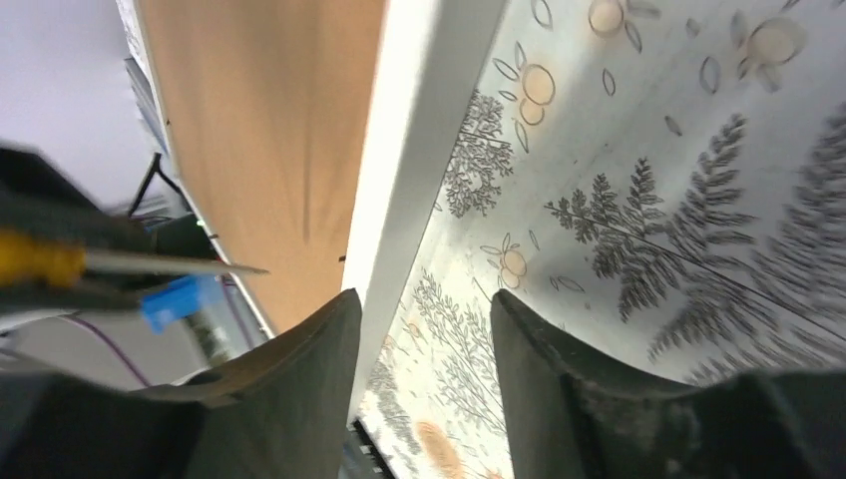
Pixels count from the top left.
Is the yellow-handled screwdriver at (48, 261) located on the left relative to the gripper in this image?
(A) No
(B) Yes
B

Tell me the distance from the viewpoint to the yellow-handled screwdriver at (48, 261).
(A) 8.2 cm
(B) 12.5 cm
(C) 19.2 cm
B

